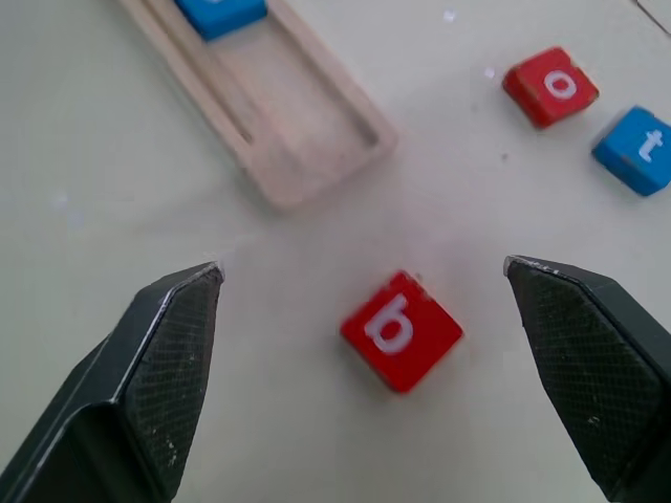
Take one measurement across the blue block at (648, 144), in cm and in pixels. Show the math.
Physical size ≈ 3.1 cm
Edge pixels: (621, 179), (665, 124)
Size in the image = √((665 − 621)² + (179 − 124)²) = 70 px
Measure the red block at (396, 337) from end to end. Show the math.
Physical size ≈ 3.1 cm
Edge pixels: (369, 364), (434, 301)
Size in the image = √((434 − 369)² + (364 − 301)²) = 91 px
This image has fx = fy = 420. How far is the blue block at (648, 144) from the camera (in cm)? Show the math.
Distance = focal length × physical size ÷ size in the image = 420 × 3.1 ÷ 70 = 18.6 cm
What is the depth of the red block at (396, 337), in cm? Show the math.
Distance = focal length × physical size ÷ size in the image = 420 × 3.1 ÷ 91 = 14.3 cm
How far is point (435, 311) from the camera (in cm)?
14.3
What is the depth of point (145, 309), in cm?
7.1
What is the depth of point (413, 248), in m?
0.165
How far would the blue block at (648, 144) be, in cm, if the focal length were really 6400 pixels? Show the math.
Distance = focal length × physical size ÷ size in the image = 6400 × 3.1 ÷ 70 = 283.4 cm
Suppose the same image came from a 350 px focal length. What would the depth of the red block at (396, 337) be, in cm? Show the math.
Distance = focal length × physical size ÷ size in the image = 350 × 3.1 ÷ 91 = 11.9 cm
